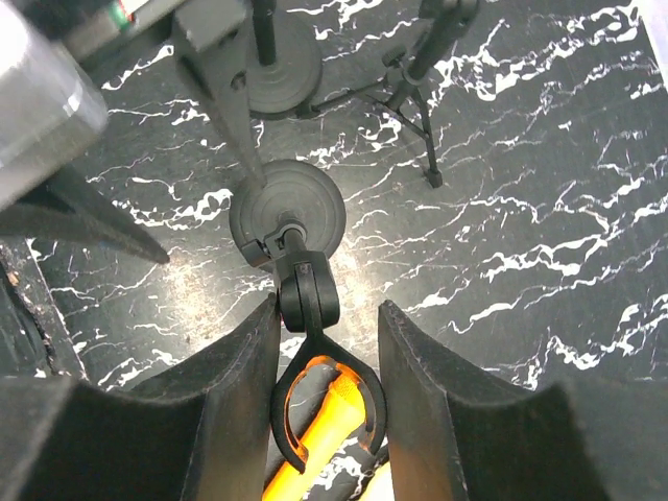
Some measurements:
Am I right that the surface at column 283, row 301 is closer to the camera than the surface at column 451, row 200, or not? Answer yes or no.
Yes.

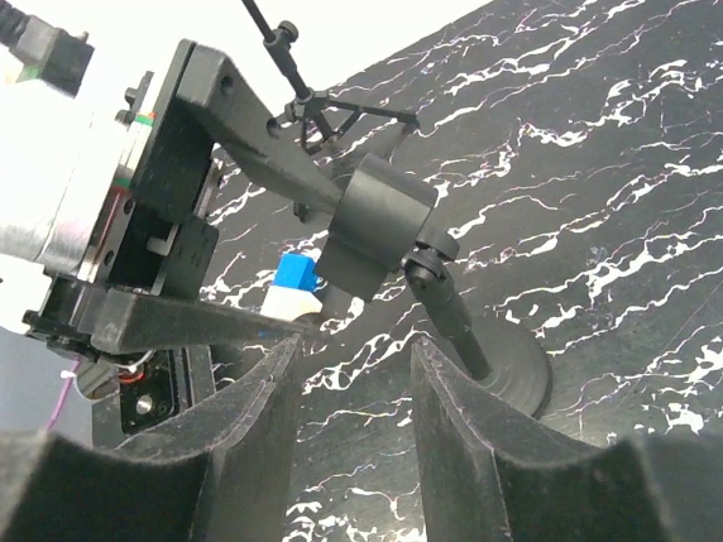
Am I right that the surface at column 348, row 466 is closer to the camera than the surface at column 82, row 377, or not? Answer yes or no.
Yes.

